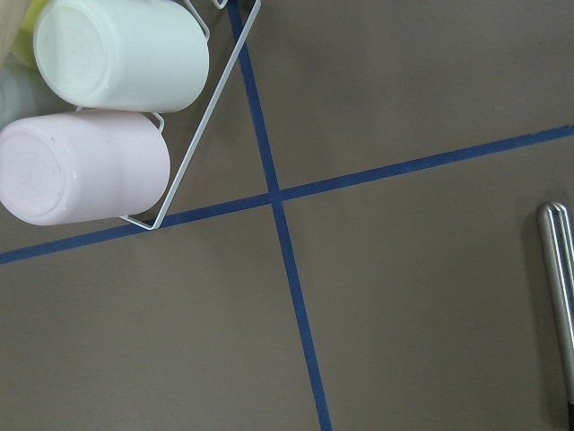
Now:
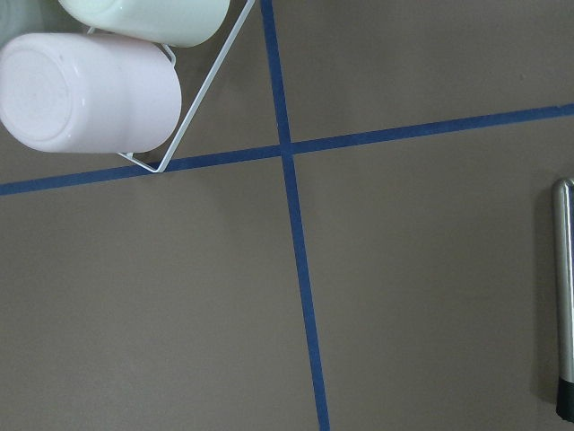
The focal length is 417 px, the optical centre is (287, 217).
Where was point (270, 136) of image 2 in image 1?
[259, 185]
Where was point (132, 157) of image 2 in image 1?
[127, 217]
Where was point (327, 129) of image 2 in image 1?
[313, 175]
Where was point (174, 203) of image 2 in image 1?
[171, 257]
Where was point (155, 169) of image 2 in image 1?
[150, 226]
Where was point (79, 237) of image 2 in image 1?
[80, 298]
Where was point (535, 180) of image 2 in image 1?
[519, 207]
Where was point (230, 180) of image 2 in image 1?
[224, 230]
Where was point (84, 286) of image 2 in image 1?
[88, 346]
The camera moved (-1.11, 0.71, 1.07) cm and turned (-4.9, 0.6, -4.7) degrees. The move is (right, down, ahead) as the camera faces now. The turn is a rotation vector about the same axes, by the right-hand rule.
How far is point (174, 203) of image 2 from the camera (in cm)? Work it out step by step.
Same point in image 1: (171, 257)
Lens distortion: small
Without the rotation = (171, 257) rotated by (4.9, -0.6, 4.7) degrees = (165, 212)
Parallax in x = 165 − 174 = -9 px, too small to triangulate
Depth ≈ 36.7 cm
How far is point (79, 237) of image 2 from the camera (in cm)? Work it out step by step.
Same point in image 1: (80, 298)
Lens distortion: small
Without the rotation = (80, 298) rotated by (4.9, -0.6, 4.7) degrees = (72, 245)
Parallax in y = 245 − 237 = 8 px, too small to triangulate
Depth ≈ 37.2 cm
